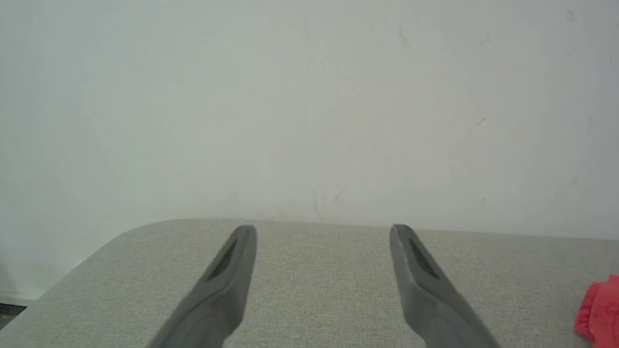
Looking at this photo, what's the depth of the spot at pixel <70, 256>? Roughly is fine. The camera sees the spot at pixel <70, 256> at a depth of 70 cm.
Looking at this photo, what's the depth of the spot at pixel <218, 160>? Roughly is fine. The camera sees the spot at pixel <218, 160> at a depth of 54 cm.
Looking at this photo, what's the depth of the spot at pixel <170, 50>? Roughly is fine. The camera sees the spot at pixel <170, 50> at a depth of 47 cm.
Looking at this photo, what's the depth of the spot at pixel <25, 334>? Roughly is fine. The camera sees the spot at pixel <25, 334> at a depth of 29 cm.
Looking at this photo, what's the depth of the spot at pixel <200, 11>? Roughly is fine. The camera sees the spot at pixel <200, 11> at a depth of 44 cm.
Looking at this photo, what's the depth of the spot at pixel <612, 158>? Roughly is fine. The camera sees the spot at pixel <612, 158> at a depth of 43 cm.
